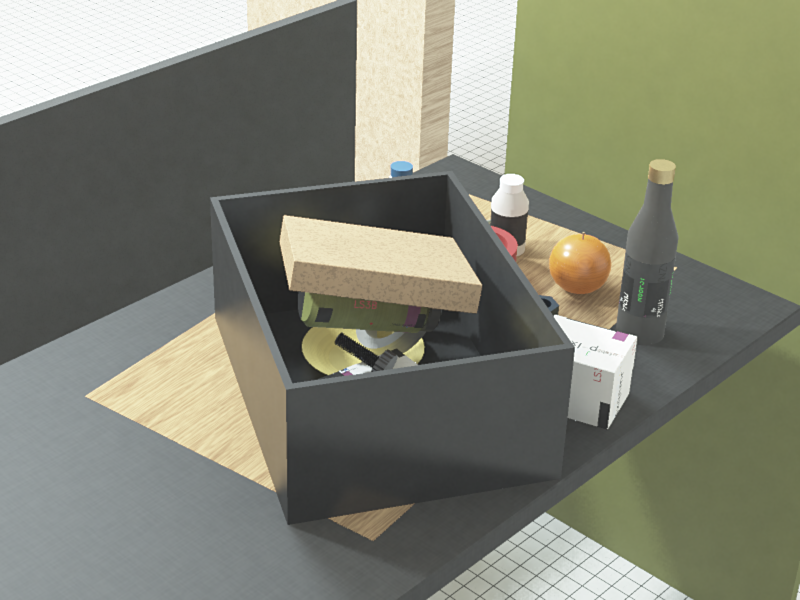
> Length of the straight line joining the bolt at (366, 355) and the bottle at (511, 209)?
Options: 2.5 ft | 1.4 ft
1.4 ft
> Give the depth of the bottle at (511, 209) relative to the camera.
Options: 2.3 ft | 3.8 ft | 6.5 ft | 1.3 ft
6.5 ft
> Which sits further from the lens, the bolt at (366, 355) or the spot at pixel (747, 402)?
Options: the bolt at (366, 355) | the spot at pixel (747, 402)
the spot at pixel (747, 402)
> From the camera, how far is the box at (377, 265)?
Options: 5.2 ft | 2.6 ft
5.2 ft
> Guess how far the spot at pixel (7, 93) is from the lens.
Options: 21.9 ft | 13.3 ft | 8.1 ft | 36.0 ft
13.3 ft
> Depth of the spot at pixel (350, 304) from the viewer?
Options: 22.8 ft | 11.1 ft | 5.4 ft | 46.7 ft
5.4 ft
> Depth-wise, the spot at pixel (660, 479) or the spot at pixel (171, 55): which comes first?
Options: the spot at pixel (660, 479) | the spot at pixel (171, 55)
the spot at pixel (660, 479)
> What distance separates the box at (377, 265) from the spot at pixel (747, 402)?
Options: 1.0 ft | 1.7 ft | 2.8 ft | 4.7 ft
2.8 ft
